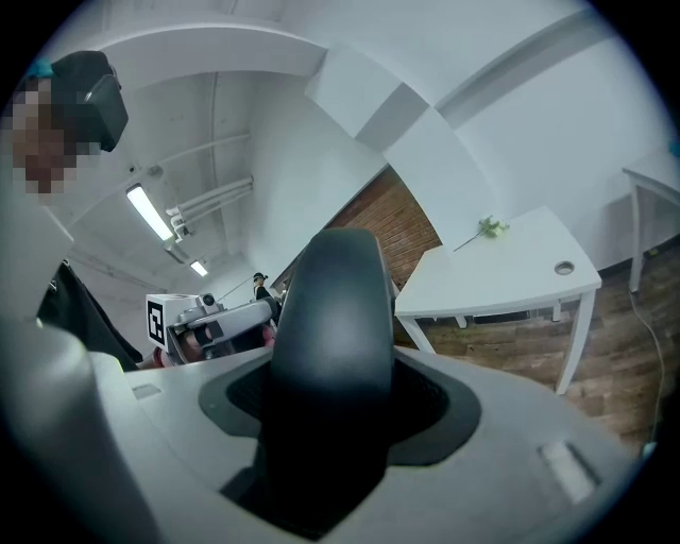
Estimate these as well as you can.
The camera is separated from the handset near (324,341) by 7.1 centimetres.
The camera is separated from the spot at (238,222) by 329.3 centimetres.
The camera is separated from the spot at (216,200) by 178.2 centimetres.
